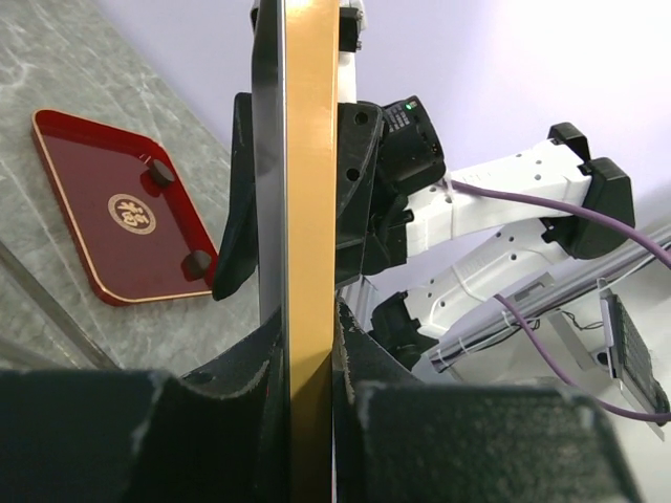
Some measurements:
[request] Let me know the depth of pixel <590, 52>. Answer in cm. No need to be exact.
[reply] 64 centimetres
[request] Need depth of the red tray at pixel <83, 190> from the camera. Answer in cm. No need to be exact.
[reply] 43 centimetres
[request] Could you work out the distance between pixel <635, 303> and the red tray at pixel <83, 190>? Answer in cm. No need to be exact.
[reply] 90 centimetres
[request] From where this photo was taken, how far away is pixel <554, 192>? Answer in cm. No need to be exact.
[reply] 38 centimetres
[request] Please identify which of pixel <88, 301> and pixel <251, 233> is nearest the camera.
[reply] pixel <251, 233>
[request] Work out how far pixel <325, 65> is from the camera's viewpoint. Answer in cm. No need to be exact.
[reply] 9 centimetres
